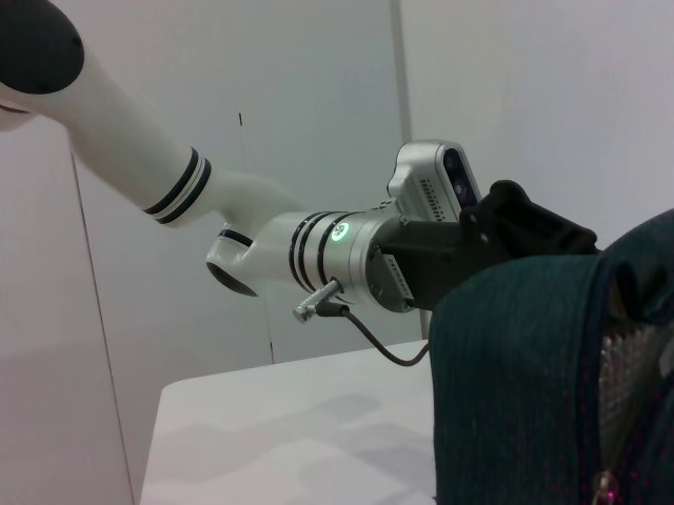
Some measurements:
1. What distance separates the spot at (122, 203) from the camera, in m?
1.430
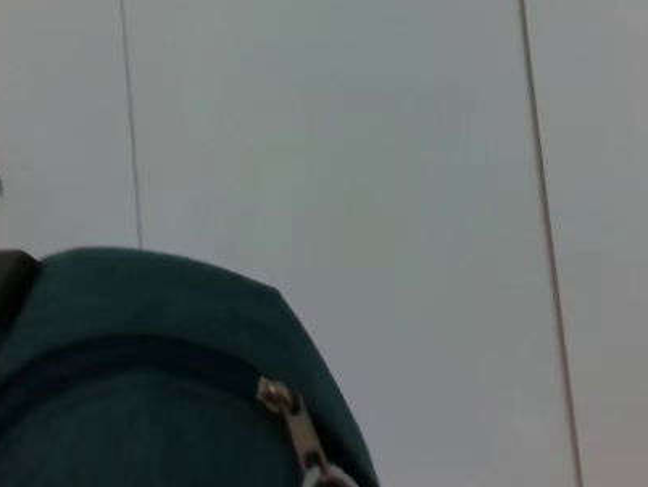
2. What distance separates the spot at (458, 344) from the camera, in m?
0.623
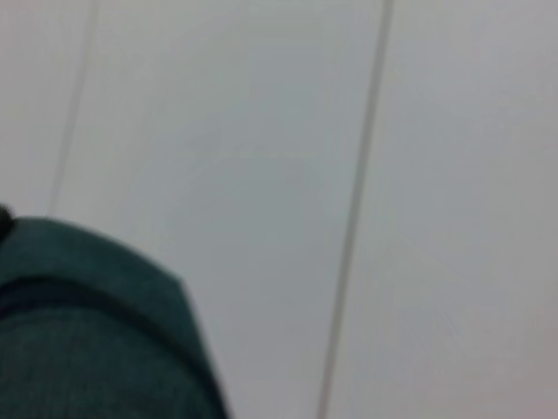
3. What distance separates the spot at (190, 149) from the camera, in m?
0.686
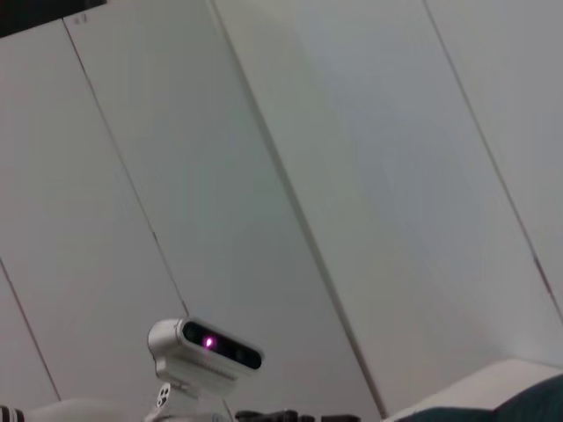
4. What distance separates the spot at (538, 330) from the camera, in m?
0.672
